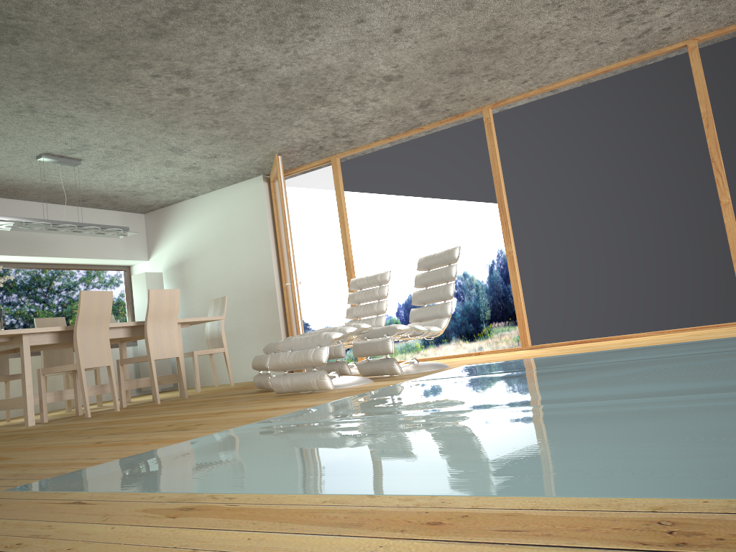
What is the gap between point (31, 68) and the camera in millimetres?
4376

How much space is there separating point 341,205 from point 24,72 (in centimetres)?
361

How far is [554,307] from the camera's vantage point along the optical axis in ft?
19.6

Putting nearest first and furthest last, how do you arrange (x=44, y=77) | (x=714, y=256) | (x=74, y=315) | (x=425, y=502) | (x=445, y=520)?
1. (x=445, y=520)
2. (x=425, y=502)
3. (x=44, y=77)
4. (x=714, y=256)
5. (x=74, y=315)

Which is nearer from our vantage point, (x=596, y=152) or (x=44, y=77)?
(x=44, y=77)

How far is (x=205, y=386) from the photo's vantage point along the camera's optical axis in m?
8.13

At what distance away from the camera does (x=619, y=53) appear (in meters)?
5.54

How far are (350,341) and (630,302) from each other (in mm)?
2535

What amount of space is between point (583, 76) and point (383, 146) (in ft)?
7.22

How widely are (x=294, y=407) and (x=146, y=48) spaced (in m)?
2.64

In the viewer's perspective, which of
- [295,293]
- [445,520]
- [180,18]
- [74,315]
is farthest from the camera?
[74,315]

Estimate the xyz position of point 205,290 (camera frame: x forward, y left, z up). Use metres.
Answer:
(8.19, 2.08, -0.43)

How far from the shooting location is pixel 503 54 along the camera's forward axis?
5213 millimetres

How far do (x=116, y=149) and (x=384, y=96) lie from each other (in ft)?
8.66

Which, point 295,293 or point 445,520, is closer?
point 445,520

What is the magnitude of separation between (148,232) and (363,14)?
5606mm

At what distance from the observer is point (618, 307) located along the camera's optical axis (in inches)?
224

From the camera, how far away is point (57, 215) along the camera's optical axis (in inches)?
305

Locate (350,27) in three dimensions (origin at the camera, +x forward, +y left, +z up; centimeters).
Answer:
(442, 12, 159)

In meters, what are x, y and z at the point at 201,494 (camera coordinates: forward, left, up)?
(1.51, 0.40, -0.56)

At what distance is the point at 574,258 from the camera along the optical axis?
232 inches

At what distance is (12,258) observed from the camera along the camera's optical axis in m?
7.34
